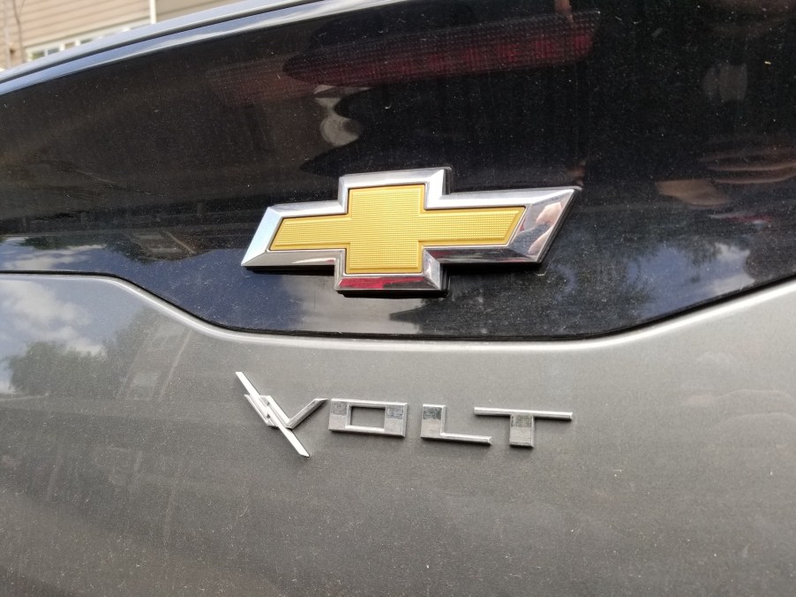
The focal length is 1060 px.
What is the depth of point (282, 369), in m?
0.58
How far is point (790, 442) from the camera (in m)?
0.48
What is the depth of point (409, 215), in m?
0.56
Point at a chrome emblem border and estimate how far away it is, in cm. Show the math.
Location: (429, 253)
Edge pixels: (249, 247), (561, 218)
Span in the image = √((561 − 249)² + (247 − 218)²) = 313 px
True span ≈ 16.5 cm
Distance = focal length × true span ÷ span in the image = 1060 × 16.5 ÷ 313 = 55.9 cm
